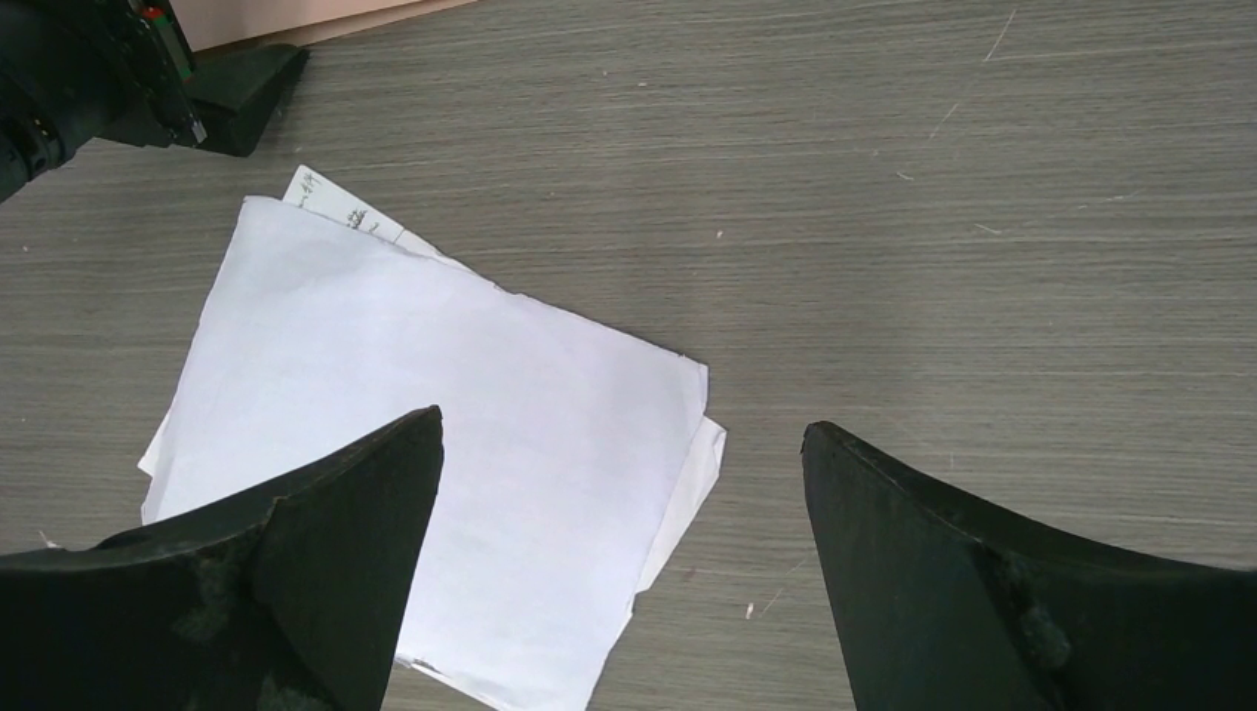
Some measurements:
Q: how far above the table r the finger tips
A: Approximately 189 millimetres
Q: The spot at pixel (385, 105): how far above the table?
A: Approximately 0 millimetres
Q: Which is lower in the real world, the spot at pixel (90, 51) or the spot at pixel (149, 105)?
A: The spot at pixel (149, 105)
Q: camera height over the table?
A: Approximately 337 millimetres
